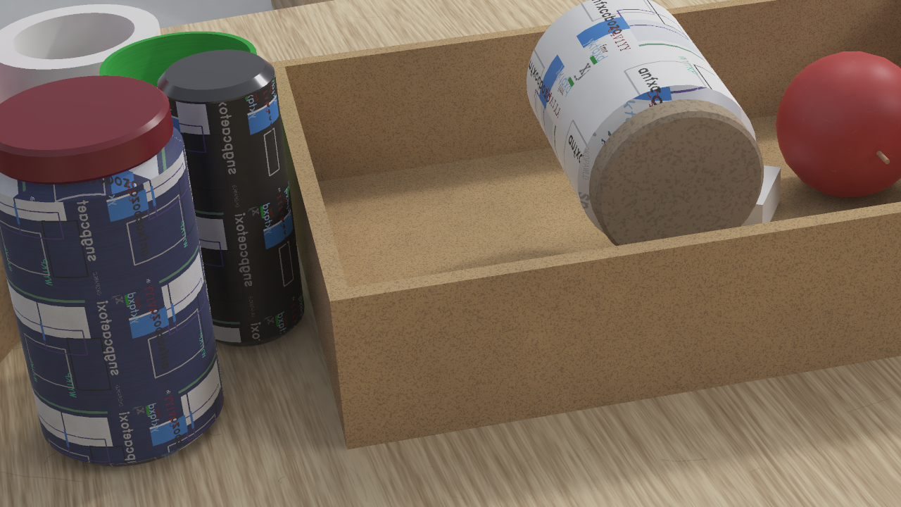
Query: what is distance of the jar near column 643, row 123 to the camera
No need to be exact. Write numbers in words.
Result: six hundred ninety-nine millimetres
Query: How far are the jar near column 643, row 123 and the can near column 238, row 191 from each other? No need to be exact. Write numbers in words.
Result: one hundred eighty-three millimetres
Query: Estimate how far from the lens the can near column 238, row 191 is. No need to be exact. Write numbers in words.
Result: seven hundred thirty-one millimetres
